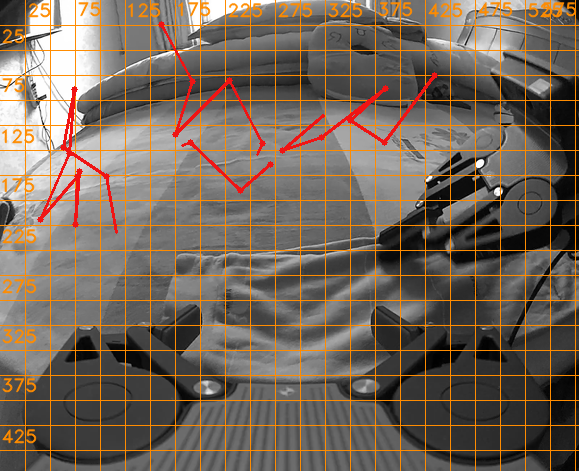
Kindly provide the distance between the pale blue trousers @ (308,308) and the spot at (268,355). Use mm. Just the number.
43
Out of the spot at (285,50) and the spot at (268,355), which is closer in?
spot at (268,355)
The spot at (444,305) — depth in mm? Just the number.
172
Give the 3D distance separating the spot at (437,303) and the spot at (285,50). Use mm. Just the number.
828
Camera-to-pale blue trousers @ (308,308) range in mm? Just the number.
181
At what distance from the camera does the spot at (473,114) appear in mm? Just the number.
580
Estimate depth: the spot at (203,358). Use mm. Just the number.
155
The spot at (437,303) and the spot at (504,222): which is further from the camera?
spot at (437,303)
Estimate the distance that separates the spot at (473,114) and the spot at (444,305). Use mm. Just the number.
727
